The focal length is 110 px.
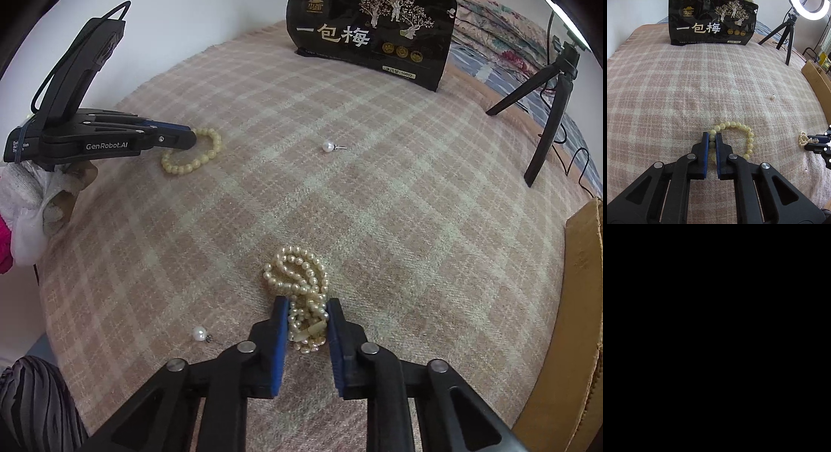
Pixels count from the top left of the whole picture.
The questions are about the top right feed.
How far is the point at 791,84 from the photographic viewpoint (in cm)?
22.7

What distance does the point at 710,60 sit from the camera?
0.648 ft

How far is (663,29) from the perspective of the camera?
10.39 inches

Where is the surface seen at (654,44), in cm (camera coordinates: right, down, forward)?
(-17.2, -18.4, 20.4)

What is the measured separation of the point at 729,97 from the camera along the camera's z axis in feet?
0.520

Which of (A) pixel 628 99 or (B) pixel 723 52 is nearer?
(A) pixel 628 99

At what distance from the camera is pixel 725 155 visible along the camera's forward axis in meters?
0.084

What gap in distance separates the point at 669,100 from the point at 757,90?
14.9 cm

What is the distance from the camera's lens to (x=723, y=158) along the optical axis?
8.1cm

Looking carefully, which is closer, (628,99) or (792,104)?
(628,99)

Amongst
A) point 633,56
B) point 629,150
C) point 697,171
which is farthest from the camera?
point 633,56

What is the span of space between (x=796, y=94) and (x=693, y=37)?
0.291 meters

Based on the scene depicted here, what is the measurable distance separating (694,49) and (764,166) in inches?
9.87

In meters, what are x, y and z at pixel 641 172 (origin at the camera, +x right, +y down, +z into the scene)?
(-0.088, 0.071, 0.083)

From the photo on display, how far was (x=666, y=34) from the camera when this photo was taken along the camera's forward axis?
242 mm

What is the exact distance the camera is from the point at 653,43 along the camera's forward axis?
0.672 feet

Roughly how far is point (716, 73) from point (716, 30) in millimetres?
147

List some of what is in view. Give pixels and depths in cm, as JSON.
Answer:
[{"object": "pink plaid blanket", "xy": [659, 96], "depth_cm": 13.4}]
